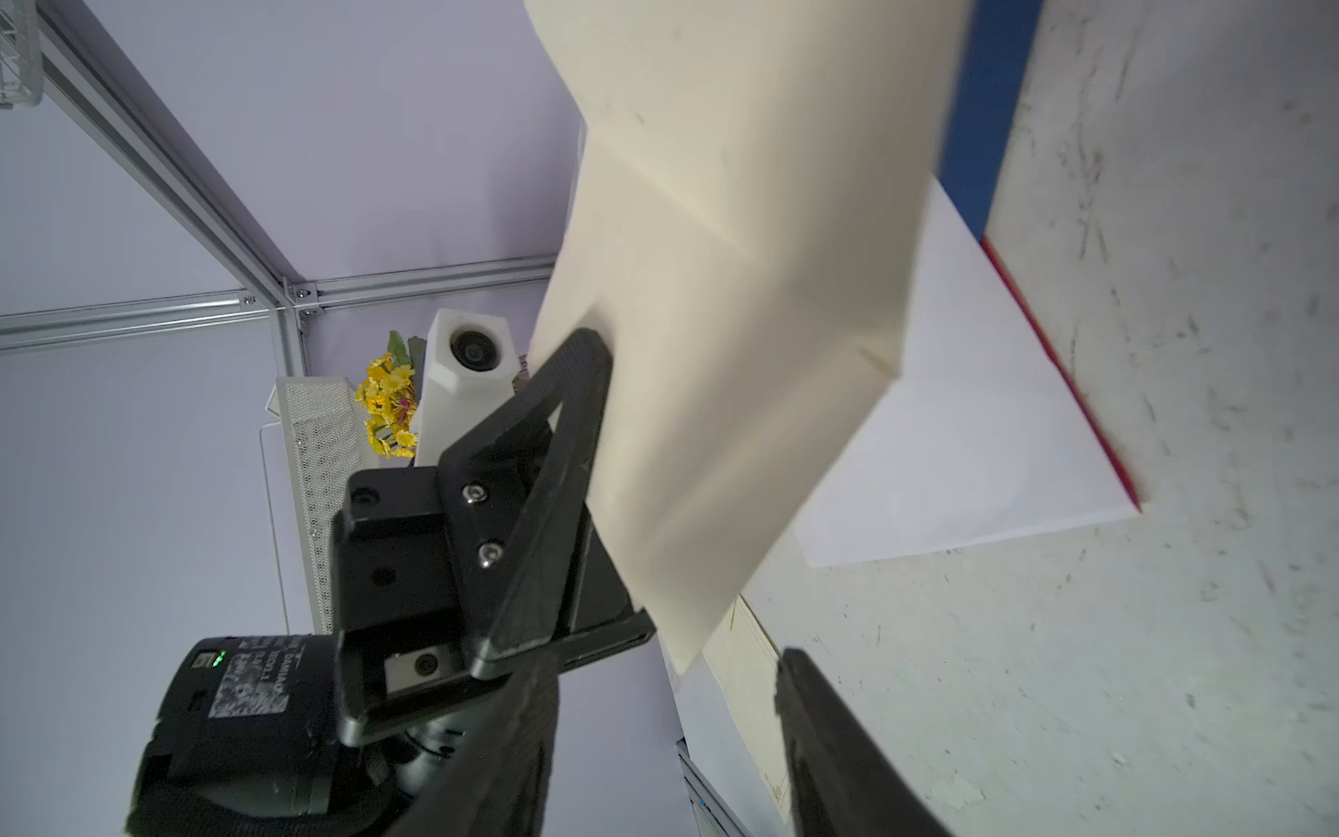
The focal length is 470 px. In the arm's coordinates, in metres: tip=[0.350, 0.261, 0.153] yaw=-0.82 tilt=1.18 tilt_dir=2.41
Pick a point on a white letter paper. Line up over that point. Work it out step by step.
White letter paper: at (963, 434)
Where the gripper would land: (1084, 501)
Gap right in the image ≈ -0.040 m
Gap up in the image ≈ -0.003 m
Image right, in the arm's axes = (cos(yaw), sin(yaw)) = (cos(-0.82), sin(-0.82)) = (0.682, -0.731)
Image up, in the arm's axes = (-sin(yaw), cos(yaw)) = (0.731, 0.682)
Move = gap right * image right + gap up * image up = -0.040 * (0.682, -0.731) + (-0.003) * (0.731, 0.682) = (-0.029, 0.027) m
Goal = tip + move = (0.350, 0.261) + (-0.029, 0.027) = (0.321, 0.288) m
Distance to move = sqrt((-0.029)^2 + 0.027^2) = 0.040 m
Lined up before moving (within 0.02 m)? 0.040 >= 0.02, so no
